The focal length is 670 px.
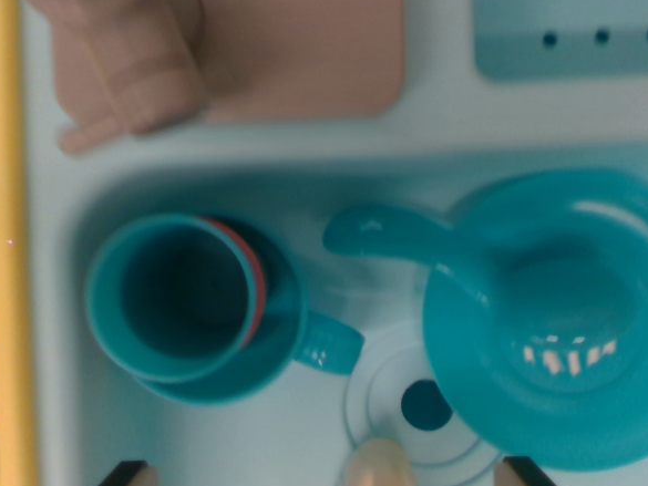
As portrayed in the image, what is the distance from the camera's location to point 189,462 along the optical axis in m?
0.239

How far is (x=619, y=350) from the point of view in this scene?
210mm

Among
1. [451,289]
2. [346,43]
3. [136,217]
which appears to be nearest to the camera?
[346,43]

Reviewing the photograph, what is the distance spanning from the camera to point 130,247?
176mm

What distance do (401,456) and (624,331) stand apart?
0.081 m

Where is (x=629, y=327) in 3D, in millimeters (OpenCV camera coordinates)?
(93, 25, 206)

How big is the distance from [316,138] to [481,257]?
79 millimetres

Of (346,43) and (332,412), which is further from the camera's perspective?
(332,412)

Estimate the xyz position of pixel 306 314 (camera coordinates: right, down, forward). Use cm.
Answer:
(-0.5, 2.1, 19.5)

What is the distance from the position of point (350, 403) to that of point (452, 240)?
69 millimetres

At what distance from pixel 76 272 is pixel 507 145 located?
0.119 meters

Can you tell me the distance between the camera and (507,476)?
0.135m

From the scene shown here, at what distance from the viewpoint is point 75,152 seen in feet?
0.444

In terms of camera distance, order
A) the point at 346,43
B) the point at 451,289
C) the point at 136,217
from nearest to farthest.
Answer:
the point at 346,43
the point at 136,217
the point at 451,289

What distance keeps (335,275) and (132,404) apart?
0.078 m

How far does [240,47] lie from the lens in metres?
0.160

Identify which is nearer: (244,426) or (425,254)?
(425,254)

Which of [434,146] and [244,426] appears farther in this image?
[244,426]

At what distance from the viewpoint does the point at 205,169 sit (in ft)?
0.616

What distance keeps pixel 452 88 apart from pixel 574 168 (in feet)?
0.229

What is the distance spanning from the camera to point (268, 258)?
0.214 m

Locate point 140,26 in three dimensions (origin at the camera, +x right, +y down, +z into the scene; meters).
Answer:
(-0.033, -0.039, 0.123)

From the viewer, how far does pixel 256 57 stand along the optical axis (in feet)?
0.526
